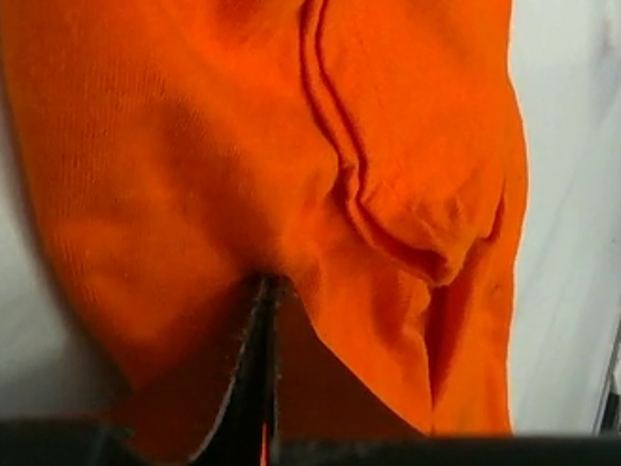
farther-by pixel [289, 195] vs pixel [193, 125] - 2 cm.
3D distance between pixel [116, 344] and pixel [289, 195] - 4 cm.
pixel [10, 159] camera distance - 9 cm.
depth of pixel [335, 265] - 17 cm.
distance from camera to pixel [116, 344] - 11 cm.
